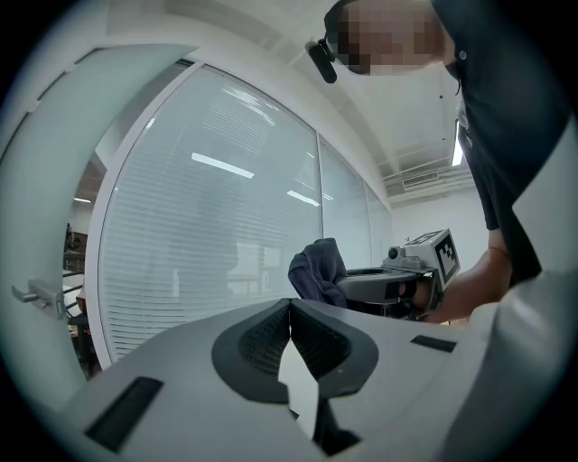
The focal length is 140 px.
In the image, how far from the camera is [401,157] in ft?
6.990

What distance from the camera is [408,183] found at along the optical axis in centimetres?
239.9

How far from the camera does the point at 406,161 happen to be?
2163 mm

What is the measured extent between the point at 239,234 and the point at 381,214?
7.916 feet

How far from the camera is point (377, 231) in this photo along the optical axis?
1763 millimetres

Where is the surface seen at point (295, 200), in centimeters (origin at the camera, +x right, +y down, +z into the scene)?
(4.1, -18.7, 78.3)

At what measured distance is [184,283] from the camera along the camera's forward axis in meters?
0.390

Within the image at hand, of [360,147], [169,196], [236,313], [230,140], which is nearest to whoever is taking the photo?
[236,313]

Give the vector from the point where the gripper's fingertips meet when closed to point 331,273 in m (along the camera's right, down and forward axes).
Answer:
(0.037, -0.010, 0.025)

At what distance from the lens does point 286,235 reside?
0.708 m

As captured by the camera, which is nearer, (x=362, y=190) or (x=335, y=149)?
(x=335, y=149)

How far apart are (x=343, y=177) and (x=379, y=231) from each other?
1.161 m

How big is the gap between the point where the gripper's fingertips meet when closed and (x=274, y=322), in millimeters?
37

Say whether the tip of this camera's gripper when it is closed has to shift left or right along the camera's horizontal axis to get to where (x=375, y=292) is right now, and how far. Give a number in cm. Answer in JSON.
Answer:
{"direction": "right", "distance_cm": 8.1}

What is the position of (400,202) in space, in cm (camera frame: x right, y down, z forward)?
(265.6, -71.4, 266.6)

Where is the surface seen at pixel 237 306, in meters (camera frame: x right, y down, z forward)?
(-0.210, 0.302, 0.496)

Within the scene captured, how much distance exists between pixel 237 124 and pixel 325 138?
94.5 centimetres

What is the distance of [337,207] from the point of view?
1093 millimetres

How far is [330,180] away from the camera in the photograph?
1.087 meters

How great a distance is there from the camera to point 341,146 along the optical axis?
4.605 ft

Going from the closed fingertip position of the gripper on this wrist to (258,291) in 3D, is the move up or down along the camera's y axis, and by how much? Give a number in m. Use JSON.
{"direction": "down", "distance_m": 0.206}

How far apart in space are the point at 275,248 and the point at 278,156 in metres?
0.536

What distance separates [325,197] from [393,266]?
895 mm

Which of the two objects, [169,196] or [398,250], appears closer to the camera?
[398,250]

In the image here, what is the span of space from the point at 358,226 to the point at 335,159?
2.409ft

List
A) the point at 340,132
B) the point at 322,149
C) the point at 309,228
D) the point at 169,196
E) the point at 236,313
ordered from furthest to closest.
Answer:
1. the point at 340,132
2. the point at 322,149
3. the point at 309,228
4. the point at 169,196
5. the point at 236,313

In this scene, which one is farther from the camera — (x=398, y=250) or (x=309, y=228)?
(x=309, y=228)
